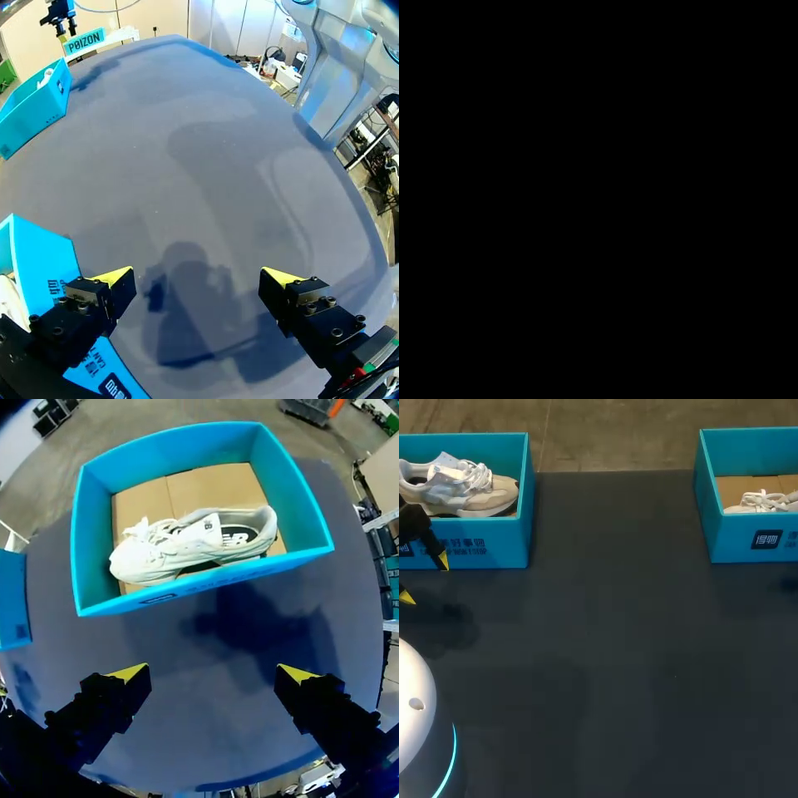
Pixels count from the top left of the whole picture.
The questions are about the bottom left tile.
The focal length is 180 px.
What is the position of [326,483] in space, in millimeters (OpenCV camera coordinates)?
(364, -347, 326)

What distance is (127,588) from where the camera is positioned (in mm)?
338

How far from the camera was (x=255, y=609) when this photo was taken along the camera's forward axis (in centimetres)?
32.6

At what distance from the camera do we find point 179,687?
1.078 feet

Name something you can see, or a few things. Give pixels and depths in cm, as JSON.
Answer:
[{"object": "white shoe", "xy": [190, 544], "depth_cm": 21.9}]

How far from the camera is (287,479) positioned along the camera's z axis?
228 millimetres

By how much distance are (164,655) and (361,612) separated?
1.634 ft

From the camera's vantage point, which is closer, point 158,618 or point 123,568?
point 123,568

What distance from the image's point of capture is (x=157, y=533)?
24.8cm

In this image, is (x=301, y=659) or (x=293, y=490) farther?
(x=301, y=659)

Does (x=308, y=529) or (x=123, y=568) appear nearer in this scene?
(x=308, y=529)

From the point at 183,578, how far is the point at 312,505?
0.220 m

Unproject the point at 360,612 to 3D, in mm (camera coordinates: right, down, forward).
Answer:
(413, 35, 308)

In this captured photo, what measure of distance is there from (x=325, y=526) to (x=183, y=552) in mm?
211

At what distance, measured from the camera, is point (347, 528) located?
1.043 ft

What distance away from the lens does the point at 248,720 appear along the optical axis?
317mm

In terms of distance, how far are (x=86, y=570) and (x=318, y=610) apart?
44.9 cm

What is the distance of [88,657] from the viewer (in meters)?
0.343
